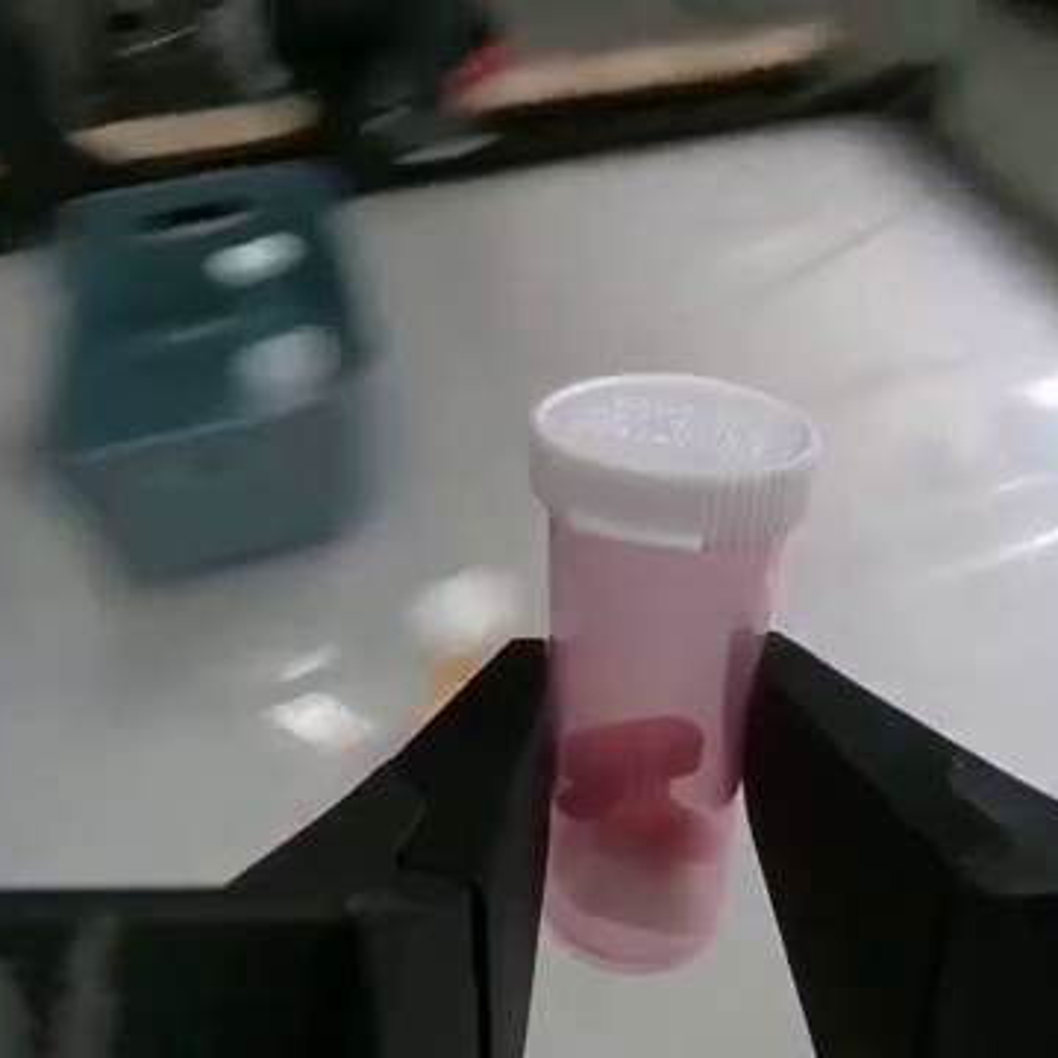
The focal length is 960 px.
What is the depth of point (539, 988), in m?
0.272
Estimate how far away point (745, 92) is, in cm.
69.8
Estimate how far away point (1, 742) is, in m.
0.335
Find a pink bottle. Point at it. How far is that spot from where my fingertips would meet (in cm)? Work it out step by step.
Where the fingertips would meet: pixel (663, 689), depth ≈ 10.9 cm
Pink bottle: pixel (659, 662), depth ≈ 8.1 cm
Ahead = object depth - fingertip depth = 8.1 - 10.9 = -2.8 cm
Right of the fingertips ≈ -0.3 cm
Down from the fingertips ≈ -0.7 cm
Distance = √(ahead² + right² + down²) = √((-2.8)² + (-0.3)² + (-0.7)²) = 2.9 cm
